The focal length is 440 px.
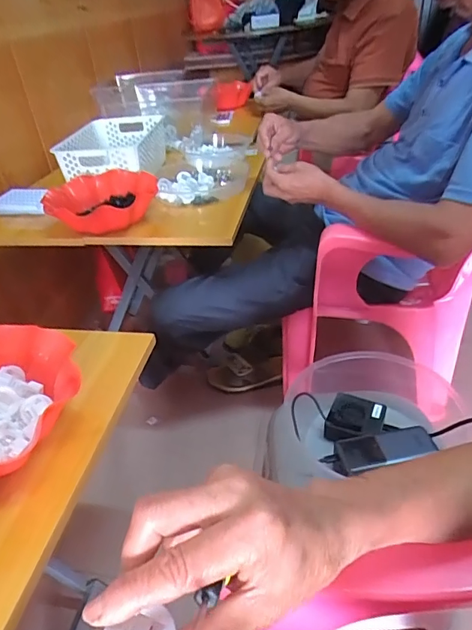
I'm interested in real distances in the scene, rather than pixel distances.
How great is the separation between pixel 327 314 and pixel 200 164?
502mm

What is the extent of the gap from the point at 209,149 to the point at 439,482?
3.806 ft

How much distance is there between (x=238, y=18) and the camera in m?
1.96

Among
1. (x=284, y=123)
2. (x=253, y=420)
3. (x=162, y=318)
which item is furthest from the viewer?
(x=253, y=420)

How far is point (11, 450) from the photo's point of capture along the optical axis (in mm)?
406

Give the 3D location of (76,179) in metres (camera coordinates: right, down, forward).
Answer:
(-0.350, -0.296, 0.966)

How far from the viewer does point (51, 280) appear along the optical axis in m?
1.44

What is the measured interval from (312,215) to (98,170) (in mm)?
487

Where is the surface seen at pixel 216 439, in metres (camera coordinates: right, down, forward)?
(-0.044, 0.286, 1.001)

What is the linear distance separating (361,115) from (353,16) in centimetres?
49.2

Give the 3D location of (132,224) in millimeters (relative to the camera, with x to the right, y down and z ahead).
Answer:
(-202, -177, 858)

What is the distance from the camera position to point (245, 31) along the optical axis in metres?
2.00

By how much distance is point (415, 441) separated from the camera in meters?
0.60

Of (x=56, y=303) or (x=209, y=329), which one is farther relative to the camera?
(x=56, y=303)

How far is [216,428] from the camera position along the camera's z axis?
1.04m

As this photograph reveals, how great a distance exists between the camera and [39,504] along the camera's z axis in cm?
42.6

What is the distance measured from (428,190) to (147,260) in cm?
66.2

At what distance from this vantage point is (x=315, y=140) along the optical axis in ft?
3.40

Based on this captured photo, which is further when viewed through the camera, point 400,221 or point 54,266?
point 54,266

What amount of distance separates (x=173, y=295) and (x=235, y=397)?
42.8 cm

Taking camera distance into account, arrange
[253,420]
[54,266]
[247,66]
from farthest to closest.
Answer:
[247,66] → [54,266] → [253,420]

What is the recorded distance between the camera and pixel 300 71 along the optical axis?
182.0 cm

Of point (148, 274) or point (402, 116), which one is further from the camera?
point (148, 274)
